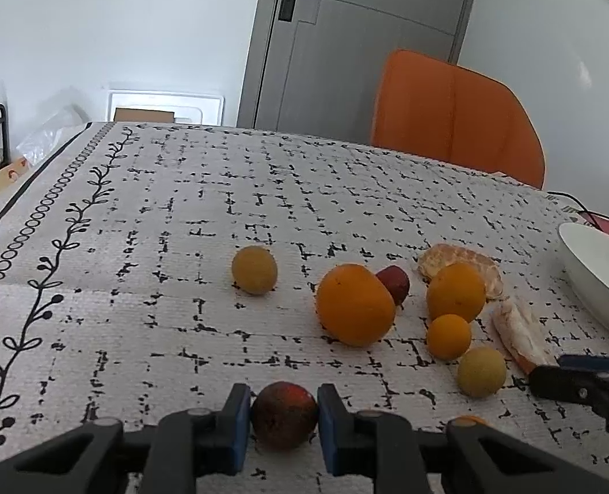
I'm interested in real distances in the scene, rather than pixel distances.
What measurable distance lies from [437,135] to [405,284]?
69.4 cm

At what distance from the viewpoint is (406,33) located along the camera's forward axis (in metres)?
1.636

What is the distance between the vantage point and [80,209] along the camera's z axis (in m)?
0.280

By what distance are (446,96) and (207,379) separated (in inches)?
33.83

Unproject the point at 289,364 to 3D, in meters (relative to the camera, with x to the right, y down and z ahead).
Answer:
(-0.007, 0.056, 0.197)

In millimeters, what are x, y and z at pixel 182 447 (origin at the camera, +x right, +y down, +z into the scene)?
(-25, 41, 79)

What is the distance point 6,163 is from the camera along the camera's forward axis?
4.933 ft

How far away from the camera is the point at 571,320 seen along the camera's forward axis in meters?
0.294

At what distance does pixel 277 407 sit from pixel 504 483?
88 mm

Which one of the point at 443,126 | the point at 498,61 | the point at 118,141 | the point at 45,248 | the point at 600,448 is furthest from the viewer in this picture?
the point at 498,61

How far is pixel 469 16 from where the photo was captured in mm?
1608

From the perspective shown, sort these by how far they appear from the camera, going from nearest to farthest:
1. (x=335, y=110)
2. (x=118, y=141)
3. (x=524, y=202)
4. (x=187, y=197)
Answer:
(x=187, y=197)
(x=118, y=141)
(x=524, y=202)
(x=335, y=110)

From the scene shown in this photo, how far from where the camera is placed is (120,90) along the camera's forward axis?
1524 mm

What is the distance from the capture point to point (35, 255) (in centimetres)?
22.0

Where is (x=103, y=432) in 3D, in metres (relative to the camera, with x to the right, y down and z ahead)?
(-0.045, 0.041, 0.081)

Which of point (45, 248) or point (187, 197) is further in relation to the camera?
point (187, 197)

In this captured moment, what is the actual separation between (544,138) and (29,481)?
4.923 ft

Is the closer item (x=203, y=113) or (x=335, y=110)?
(x=203, y=113)

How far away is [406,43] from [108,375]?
183.9cm

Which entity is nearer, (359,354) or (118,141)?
(359,354)

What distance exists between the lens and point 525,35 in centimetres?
128.3

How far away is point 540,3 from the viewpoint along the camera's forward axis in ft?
3.881

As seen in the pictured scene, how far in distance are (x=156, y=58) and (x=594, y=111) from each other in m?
1.548
